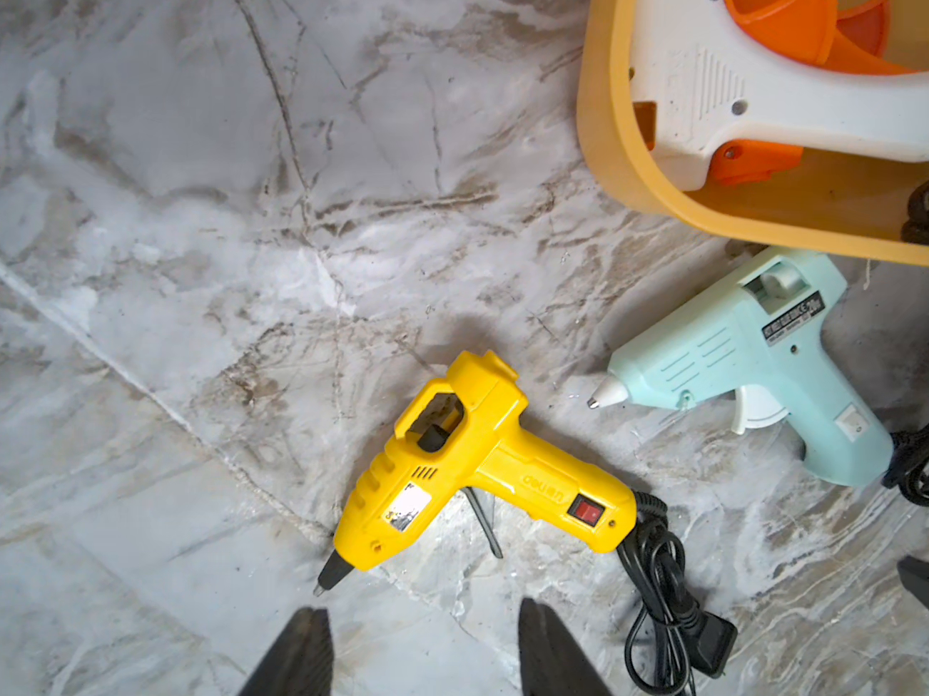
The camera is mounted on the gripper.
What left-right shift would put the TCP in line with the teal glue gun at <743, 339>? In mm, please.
130 millimeters to the right.
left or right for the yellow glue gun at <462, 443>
Right.
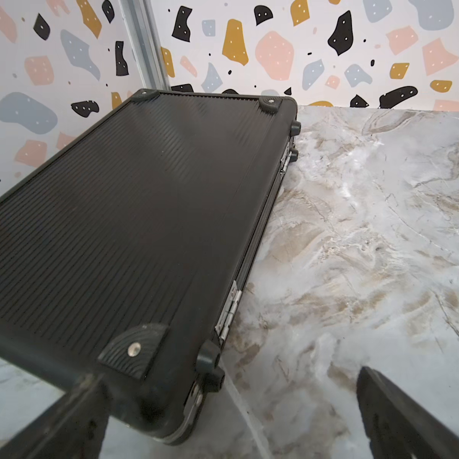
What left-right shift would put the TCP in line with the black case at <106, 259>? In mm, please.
79 millimeters to the left.
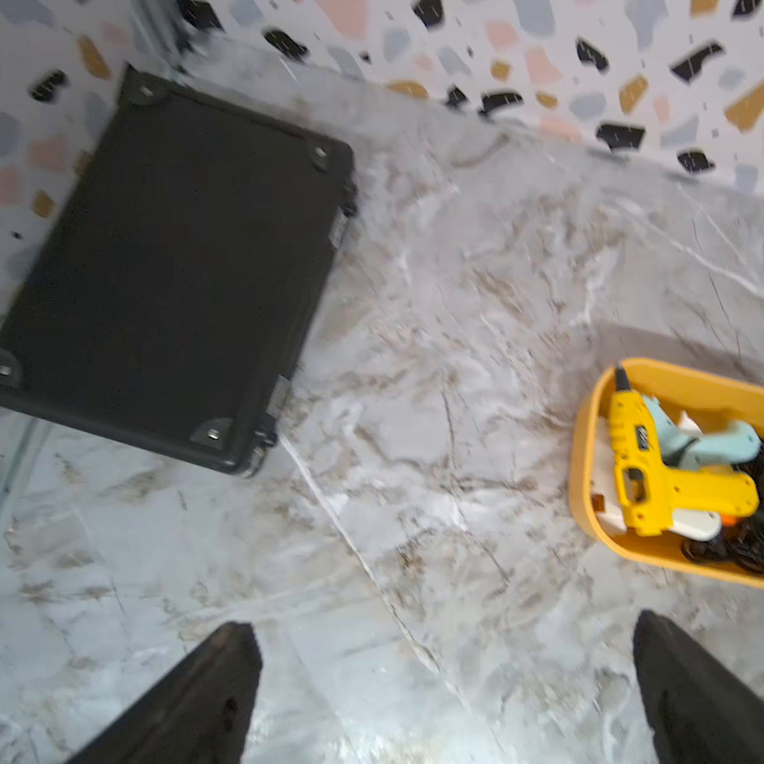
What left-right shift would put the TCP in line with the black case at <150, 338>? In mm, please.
234 millimeters to the left.
